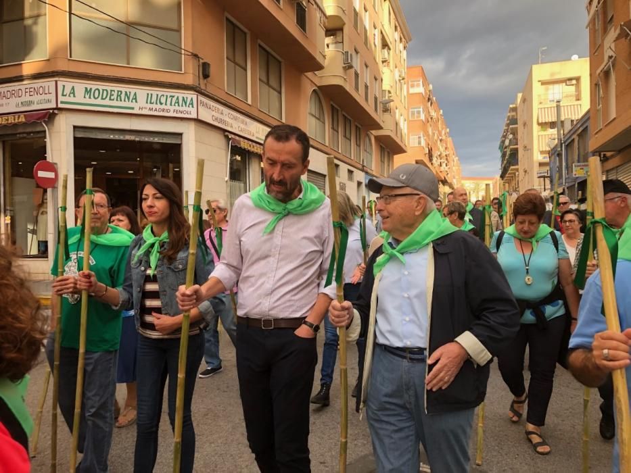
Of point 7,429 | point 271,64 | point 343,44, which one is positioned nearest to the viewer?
point 7,429

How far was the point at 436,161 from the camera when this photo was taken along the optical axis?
2544 inches

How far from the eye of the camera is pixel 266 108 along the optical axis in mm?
17344

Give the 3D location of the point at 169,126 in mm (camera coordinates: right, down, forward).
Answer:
(-3912, -2943, 12672)

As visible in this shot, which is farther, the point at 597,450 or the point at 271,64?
the point at 271,64

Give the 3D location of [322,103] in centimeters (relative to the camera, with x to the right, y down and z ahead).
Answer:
(32, -637, 2258)

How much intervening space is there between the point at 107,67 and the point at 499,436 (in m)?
12.1

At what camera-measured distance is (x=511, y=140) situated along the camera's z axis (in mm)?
74188

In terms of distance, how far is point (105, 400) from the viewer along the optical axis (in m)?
3.14

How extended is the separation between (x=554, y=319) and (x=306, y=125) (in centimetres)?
1738

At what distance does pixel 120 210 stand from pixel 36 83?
8.63 meters

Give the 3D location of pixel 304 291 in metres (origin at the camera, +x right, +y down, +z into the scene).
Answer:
(-0.06, 0.31, 2.65)

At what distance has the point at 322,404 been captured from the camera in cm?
476

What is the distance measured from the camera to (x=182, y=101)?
41.5 feet

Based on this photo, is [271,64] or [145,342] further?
[271,64]

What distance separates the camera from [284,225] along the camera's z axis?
2.68 m

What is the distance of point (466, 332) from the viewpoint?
217 cm

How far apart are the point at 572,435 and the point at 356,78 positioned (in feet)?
79.4

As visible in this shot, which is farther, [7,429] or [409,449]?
[409,449]

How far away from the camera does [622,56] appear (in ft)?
57.7

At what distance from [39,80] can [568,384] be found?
504 inches

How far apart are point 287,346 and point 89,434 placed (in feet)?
5.11

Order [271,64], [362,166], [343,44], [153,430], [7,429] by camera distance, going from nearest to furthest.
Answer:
[7,429], [153,430], [271,64], [343,44], [362,166]
